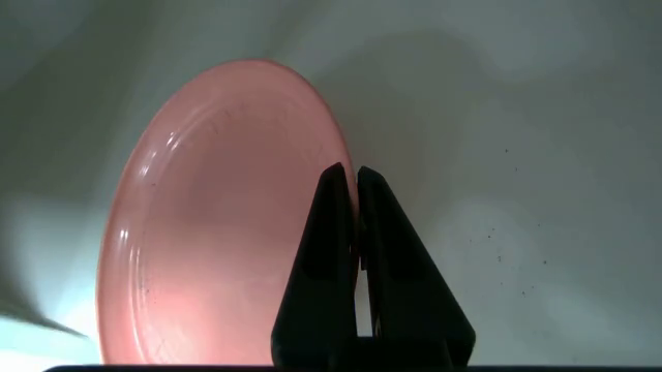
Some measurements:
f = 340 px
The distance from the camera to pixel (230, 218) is 0.159 meters.
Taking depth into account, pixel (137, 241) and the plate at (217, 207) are 0.055 meters apart.
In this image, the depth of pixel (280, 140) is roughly 0.144 meters.
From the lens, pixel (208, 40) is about 0.324 meters away.
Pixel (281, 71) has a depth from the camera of 0.133 meters.
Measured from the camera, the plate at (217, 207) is 0.164 meters away.
